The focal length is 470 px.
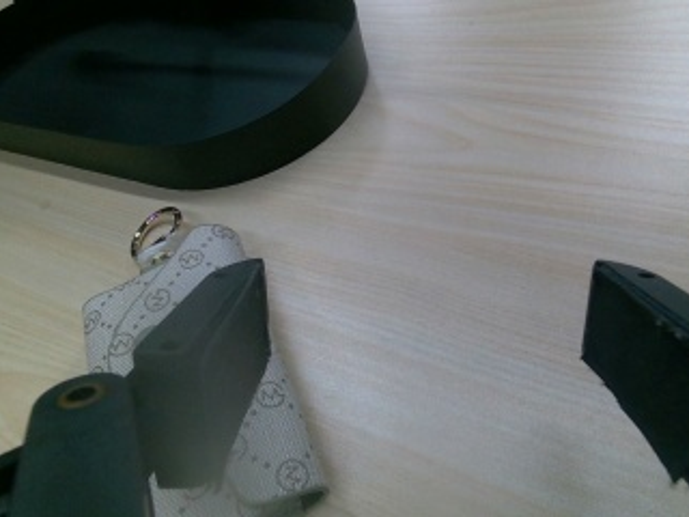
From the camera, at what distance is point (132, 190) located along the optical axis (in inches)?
9.79

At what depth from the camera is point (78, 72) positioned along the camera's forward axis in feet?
1.11

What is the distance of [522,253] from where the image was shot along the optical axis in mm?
170

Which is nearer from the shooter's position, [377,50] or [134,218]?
[134,218]

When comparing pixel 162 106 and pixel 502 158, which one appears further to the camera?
pixel 162 106

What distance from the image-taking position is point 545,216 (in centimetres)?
17.7

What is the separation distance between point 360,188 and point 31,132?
179mm

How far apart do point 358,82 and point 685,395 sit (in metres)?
0.21

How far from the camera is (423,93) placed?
23.8 centimetres

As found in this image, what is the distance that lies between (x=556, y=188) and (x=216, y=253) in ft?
0.44

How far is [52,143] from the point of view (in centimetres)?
25.7

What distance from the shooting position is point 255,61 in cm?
28.8

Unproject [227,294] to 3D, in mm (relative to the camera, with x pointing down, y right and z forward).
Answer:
(6, -21, 86)

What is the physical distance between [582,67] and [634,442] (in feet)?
0.58

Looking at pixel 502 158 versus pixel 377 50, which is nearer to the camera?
pixel 502 158

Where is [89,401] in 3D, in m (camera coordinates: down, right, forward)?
(0.019, -0.033, 0.064)

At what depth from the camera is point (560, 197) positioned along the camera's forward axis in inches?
7.10

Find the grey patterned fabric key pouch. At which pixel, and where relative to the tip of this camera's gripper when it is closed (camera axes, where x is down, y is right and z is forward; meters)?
(145, 313), offset (0.012, -0.085, 0.051)
